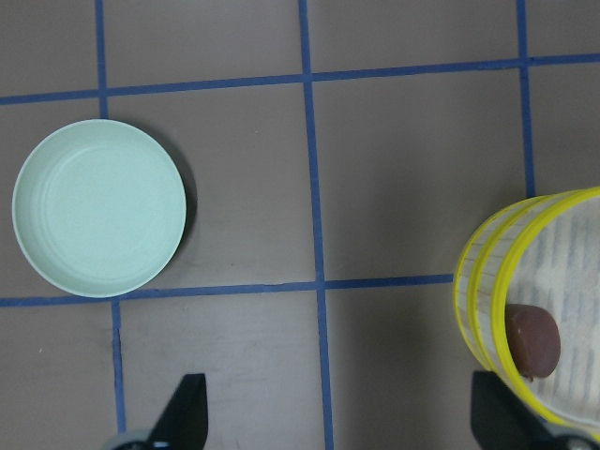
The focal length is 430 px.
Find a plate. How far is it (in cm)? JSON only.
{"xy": [98, 196], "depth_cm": 50.7}
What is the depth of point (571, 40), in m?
0.487
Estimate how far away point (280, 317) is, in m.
0.501
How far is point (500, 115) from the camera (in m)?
0.490
